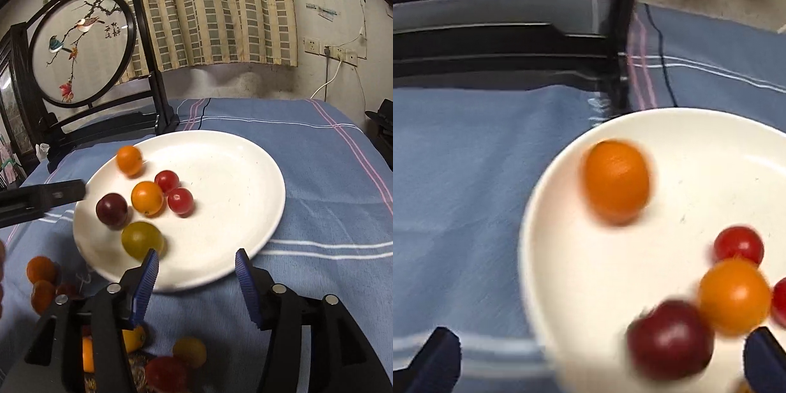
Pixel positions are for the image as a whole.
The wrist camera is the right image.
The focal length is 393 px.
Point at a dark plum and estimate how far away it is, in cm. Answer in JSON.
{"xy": [671, 338], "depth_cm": 15.8}
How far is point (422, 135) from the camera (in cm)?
27.4
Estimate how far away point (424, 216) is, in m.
0.231
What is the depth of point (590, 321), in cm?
19.1
